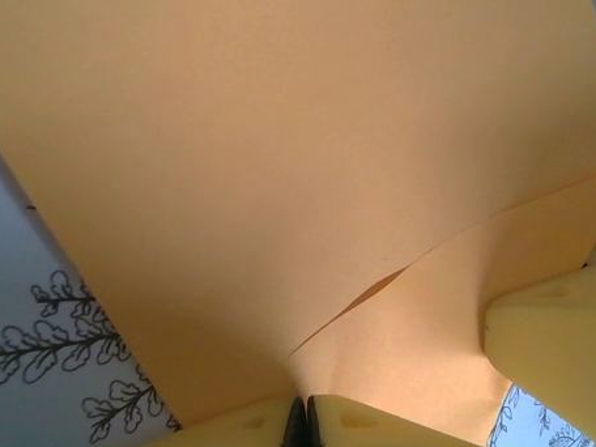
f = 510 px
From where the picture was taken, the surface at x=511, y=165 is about 11.2 centimetres away.
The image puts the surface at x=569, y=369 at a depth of 9.3 centimetres.
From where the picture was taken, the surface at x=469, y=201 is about 10.6 centimetres away.
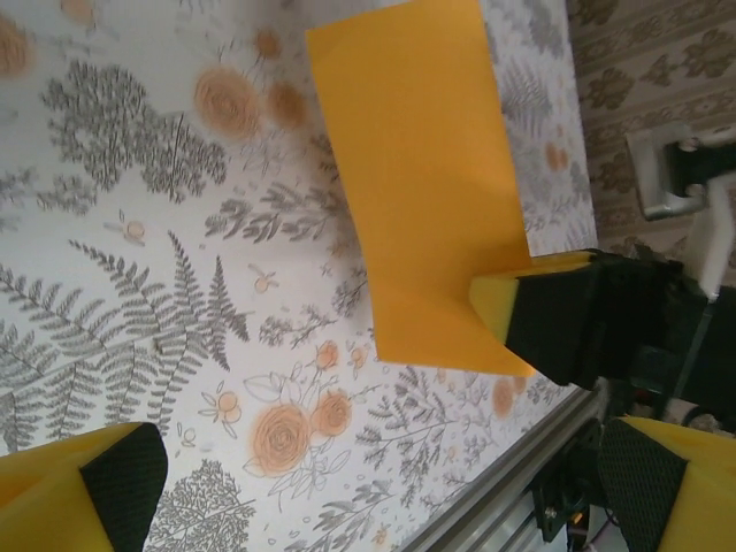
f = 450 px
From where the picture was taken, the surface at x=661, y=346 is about 17.9 centimetres away.
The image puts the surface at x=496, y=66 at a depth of 49.6 centimetres.
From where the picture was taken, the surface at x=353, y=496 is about 29.8 centimetres away.
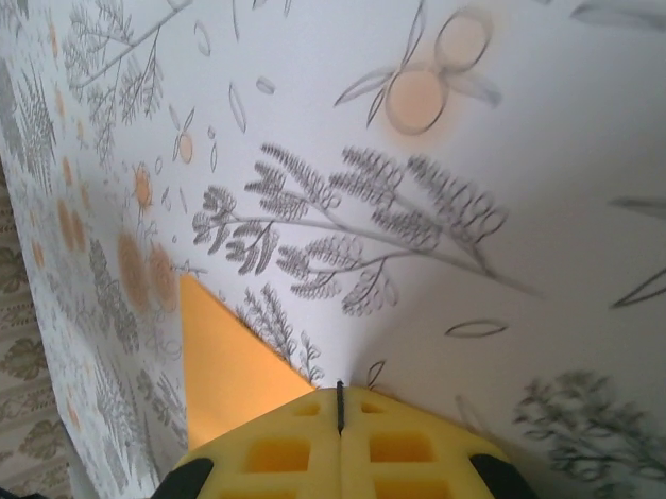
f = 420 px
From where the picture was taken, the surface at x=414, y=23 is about 6.5 centimetres away.
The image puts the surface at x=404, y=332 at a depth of 7.9 centimetres.
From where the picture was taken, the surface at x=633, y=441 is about 5.3 centimetres away.
